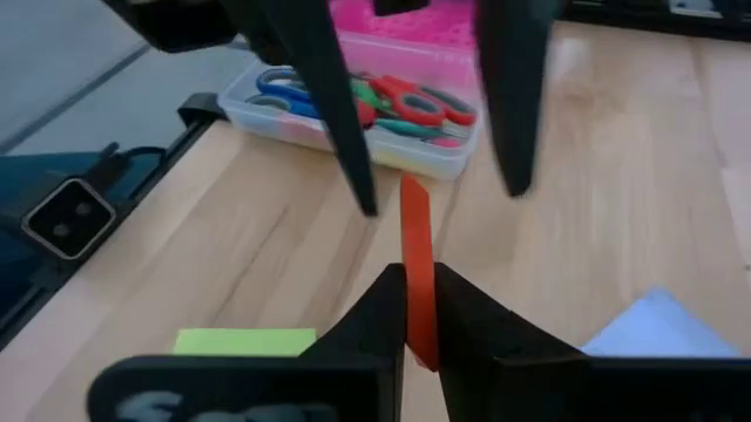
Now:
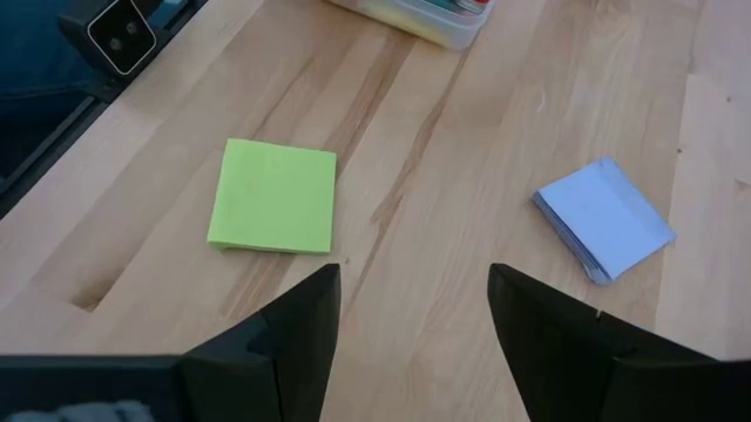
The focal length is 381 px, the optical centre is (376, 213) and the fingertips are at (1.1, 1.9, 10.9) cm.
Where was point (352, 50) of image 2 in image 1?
[331, 193]
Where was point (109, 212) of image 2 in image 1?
out of view
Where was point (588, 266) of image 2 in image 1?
out of view
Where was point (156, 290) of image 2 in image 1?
out of view
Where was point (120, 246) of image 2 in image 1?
out of view
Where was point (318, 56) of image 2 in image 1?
[293, 207]
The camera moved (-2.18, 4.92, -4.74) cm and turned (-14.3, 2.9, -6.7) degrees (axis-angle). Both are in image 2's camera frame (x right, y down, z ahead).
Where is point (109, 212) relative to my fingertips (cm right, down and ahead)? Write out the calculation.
Match in image 1: out of view, so can't triangulate
Estimated depth: about 25.3 cm
Right of the camera: about -17.9 cm
Down from the camera: about -0.1 cm
Offset = (right, down, depth) - fingertips = (-17.9, -0.1, 25.3) - (1.1, 1.9, 10.9) = (-19.0, -2.0, 14.4) cm
Between the fingers? no
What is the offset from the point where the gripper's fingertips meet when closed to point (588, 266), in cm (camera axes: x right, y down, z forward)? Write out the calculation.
Match in image 1: out of view, so can't triangulate
Estimated depth: about 25.6 cm
Right of the camera: about 14.4 cm
Down from the camera: about 3.6 cm
Offset = (right, down, depth) - fingertips = (14.4, 3.6, 25.6) - (1.1, 1.9, 10.9) = (13.3, 1.7, 14.7) cm
Between the fingers? no
